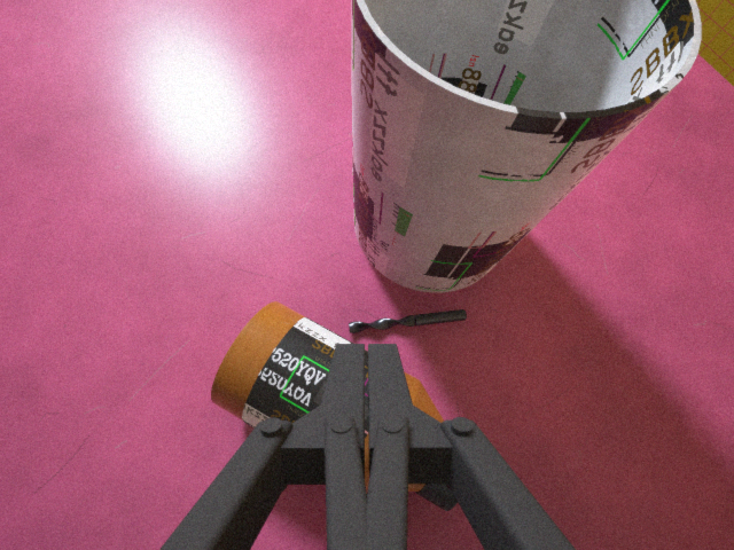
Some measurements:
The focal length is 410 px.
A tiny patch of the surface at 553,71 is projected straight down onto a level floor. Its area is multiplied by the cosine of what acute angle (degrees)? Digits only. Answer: 88
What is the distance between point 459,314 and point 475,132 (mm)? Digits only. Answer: 123
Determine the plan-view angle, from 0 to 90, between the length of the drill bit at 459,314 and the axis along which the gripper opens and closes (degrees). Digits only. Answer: 7
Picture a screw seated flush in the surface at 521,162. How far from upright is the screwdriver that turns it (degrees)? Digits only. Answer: 88
